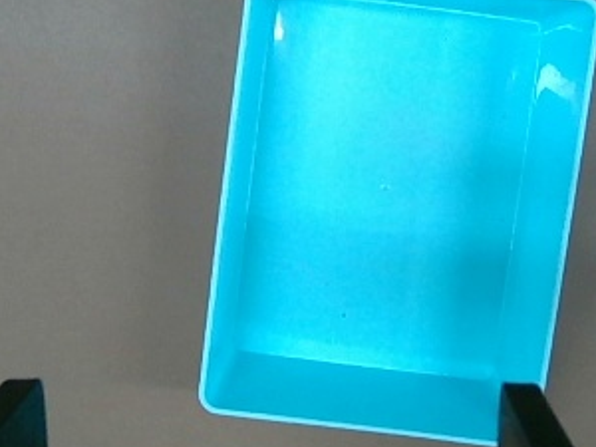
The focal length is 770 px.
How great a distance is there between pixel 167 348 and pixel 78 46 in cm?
26.0

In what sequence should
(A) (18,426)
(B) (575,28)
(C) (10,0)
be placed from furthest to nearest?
(C) (10,0)
(B) (575,28)
(A) (18,426)

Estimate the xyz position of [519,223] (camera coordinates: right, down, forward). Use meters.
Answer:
(0.181, -0.001, 0.628)

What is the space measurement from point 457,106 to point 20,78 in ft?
1.171

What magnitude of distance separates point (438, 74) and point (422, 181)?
89 millimetres

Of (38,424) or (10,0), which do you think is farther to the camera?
(10,0)

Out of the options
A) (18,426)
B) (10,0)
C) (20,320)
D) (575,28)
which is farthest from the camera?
(20,320)

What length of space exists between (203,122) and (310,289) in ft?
0.538

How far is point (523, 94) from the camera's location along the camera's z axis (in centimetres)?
61.5

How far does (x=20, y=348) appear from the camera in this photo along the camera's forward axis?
2.183 feet

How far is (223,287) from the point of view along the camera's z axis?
585mm

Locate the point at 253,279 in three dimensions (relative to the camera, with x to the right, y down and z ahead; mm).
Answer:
(-37, 45, 650)

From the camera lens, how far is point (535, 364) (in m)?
0.570

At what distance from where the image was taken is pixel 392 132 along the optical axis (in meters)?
0.624

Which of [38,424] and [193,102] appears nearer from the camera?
[38,424]

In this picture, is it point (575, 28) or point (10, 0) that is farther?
point (10, 0)

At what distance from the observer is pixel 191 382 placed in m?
0.667

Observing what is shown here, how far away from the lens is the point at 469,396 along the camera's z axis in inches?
24.67

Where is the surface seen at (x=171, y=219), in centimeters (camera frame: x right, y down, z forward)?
(-10.4, -0.5, 64.1)

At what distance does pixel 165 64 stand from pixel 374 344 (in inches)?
11.37

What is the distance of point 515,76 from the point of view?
0.612 m

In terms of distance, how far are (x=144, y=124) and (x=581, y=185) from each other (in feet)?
1.187

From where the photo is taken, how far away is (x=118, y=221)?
0.643 metres
